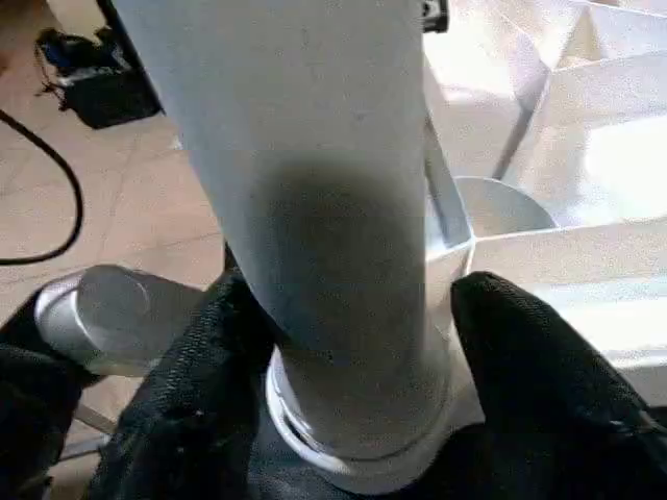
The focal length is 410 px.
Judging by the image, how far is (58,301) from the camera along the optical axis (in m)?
0.330

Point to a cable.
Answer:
(84, 73)

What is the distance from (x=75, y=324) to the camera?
1.062 ft

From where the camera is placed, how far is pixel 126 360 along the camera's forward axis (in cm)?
34.6
